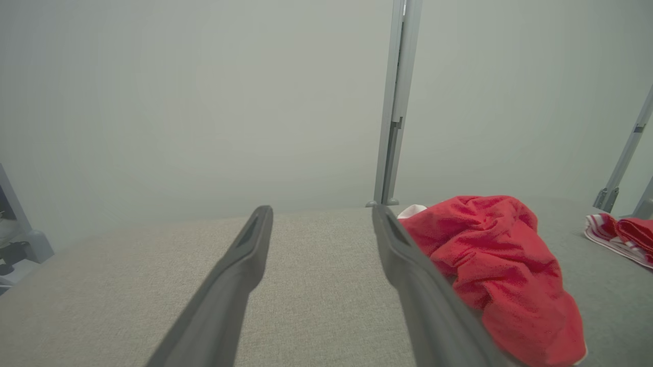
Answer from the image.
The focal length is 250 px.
Give me the range from the camera to point 549,17. (Unit: centimetres) Answer in a sentence.
Answer: The camera is 65.8 cm from point 549,17.
Compared with point 309,203, is point 387,26 farther from the camera? (yes/no)
Answer: no
Are the camera and point 73,57 separated by more than 20 cm? (yes/no)
Answer: yes
Please tell me the depth of point 245,187 as seen from the camera. (Unit: centimetres) Tell me briefly.
Answer: Maybe 69.0 cm.
Tell me the distance between point 309,203 and point 579,192. (Unit: centimetres) Tell me briefly.
Answer: Straight line: 108.7 cm.
Estimate, in the real 3D scene, the distance from point 387,26 to point 549,17. (Unit: centimetres) Tell me briefly.
Answer: Straight line: 48.2 cm.
